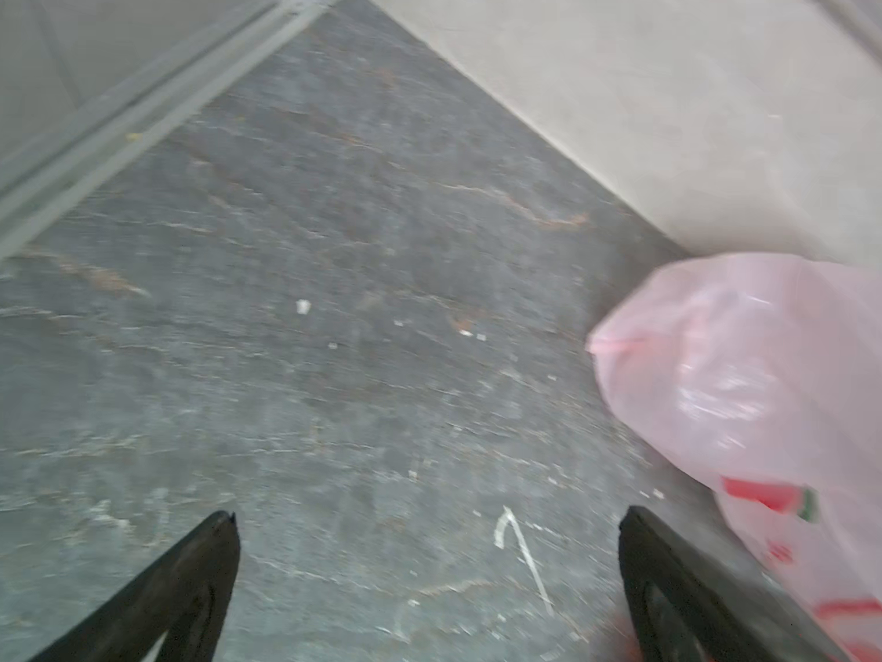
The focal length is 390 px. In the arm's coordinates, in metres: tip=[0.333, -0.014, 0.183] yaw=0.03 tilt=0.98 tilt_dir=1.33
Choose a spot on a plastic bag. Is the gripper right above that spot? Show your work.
Plastic bag: pixel (799, 377)
Going straight down, the gripper lands at: (319, 529)
Error right in the picture ≈ 0.289 m
Error up in the picture ≈ 0.083 m
Picture right, in the arm's axes = (cos(yaw), sin(yaw)) = (cos(0.03), sin(0.03)) = (1.000, 0.030)
Picture up, in the arm's axes = (-sin(yaw), cos(yaw)) = (-0.030, 1.000)
Move = error right × picture right + error up × picture up = 0.289 × (1.000, 0.030) + 0.083 × (-0.030, 1.000) = (0.287, 0.092) m
New position = tip + move = (0.333, -0.014) + (0.287, 0.092) = (0.620, 0.078) m
Length of the move = √(0.287² + 0.092²) = 0.301 m
Lined up (within 0.02 m)? 0.301 ≥ 0.02, so no
